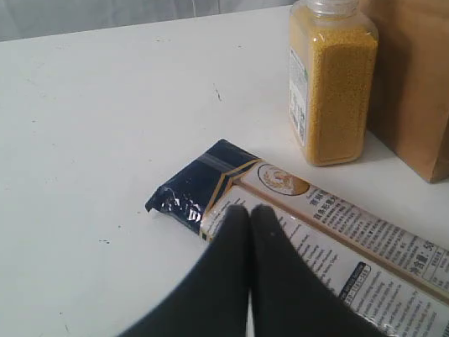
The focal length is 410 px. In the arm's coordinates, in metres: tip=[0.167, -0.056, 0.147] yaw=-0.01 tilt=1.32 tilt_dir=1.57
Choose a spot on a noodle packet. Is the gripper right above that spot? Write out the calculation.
Noodle packet: pixel (355, 236)
Where the gripper would land: below the image
Offset right in the image ≈ 0.071 m
Offset up in the image ≈ 0.106 m
Image right, in the arm's axes = (cos(yaw), sin(yaw)) = (cos(-0.01), sin(-0.01)) = (1.000, -0.010)
Image up, in the arm's axes = (-sin(yaw), cos(yaw)) = (0.010, 1.000)
Move = offset right × image right + offset up × image up = 0.071 × (1.000, -0.010) + 0.106 × (0.010, 1.000) = (0.072, 0.105) m
Target = tip + move = (0.167, -0.056) + (0.072, 0.105) = (0.239, 0.049) m
Distance to move = √(0.072² + 0.105²) = 0.127 m
Lined up (within 0.02 m)? 0.127 ≥ 0.02, so no
